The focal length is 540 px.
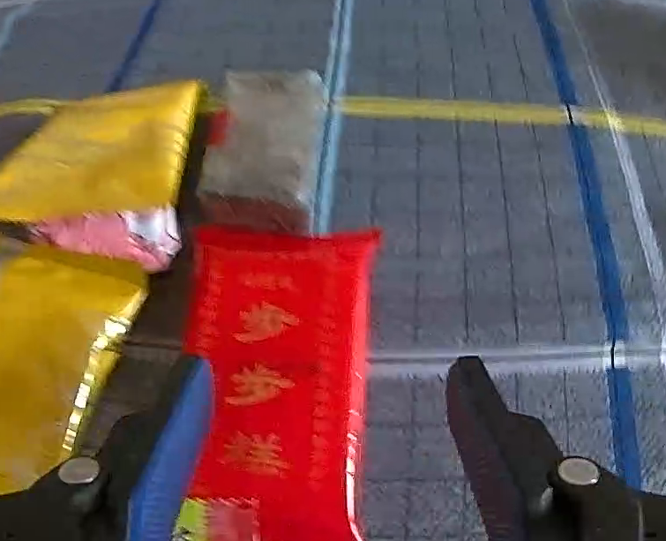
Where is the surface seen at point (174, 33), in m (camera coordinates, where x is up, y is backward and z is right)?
(0.119, -0.248, -0.081)

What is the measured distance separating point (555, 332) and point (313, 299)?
8.0 centimetres

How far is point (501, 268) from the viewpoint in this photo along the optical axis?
18.0 cm

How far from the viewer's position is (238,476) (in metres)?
0.14

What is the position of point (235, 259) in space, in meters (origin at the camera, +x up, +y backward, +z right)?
(0.003, -0.170, -0.031)

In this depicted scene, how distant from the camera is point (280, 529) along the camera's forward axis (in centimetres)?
13.5

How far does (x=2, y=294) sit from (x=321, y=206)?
11.6 centimetres

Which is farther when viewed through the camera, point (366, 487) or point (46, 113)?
point (46, 113)

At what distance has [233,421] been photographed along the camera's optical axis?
0.15 m

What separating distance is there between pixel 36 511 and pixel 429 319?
0.434ft

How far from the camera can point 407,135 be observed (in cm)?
21.0

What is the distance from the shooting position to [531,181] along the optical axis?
0.20 m

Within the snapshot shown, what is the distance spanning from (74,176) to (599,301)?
17.9cm

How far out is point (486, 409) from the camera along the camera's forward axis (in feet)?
0.31

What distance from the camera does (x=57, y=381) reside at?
14.6 centimetres

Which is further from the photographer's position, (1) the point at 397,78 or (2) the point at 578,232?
(1) the point at 397,78

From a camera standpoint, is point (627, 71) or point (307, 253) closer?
point (307, 253)
